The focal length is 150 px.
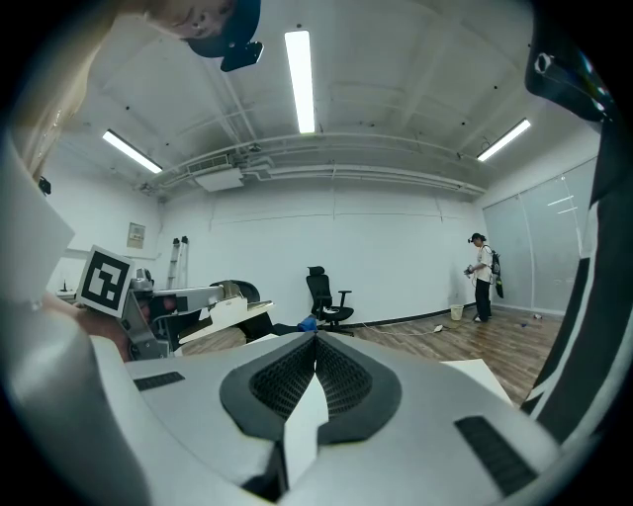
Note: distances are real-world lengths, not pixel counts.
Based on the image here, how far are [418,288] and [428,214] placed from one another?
158.2 centimetres

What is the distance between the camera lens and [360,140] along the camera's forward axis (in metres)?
2.271

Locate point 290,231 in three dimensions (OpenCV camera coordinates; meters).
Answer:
(-0.478, -0.441, 2.602)

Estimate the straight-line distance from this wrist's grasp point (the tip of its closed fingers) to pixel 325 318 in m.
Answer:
2.181

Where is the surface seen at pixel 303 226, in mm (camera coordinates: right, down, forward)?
(-251, -531, 2619)

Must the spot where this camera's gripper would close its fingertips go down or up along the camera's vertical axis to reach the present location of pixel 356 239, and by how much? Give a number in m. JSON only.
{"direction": "up", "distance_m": 0.358}

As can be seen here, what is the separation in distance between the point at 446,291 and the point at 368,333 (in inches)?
78.71

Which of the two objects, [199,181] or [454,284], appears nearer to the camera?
[199,181]

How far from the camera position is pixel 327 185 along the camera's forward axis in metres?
2.711

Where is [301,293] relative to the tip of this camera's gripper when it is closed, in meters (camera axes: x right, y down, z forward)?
(-0.267, 0.572, 2.392)

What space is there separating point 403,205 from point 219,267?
12.554ft

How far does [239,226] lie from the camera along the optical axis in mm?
2586

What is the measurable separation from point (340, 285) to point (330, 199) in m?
1.592

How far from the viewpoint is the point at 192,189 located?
8.683 ft

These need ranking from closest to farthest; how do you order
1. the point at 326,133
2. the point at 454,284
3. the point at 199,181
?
the point at 326,133 < the point at 199,181 < the point at 454,284

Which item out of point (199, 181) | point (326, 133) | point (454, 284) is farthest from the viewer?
point (454, 284)

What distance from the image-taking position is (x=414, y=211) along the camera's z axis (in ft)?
8.920

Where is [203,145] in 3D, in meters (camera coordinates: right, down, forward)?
(-2.111, -2.058, 1.976)

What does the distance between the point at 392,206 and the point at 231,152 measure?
3115 mm

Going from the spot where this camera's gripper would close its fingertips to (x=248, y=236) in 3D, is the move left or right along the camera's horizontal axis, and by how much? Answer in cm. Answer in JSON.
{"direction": "left", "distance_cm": 124.4}

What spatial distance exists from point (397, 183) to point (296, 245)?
2492 millimetres

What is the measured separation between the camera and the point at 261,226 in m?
2.595

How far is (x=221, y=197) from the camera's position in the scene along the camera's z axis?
2.636 m

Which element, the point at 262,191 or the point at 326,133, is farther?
the point at 262,191

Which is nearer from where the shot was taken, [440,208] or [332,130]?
[332,130]

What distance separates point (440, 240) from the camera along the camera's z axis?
266.2 cm

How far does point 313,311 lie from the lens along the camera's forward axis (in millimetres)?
2260
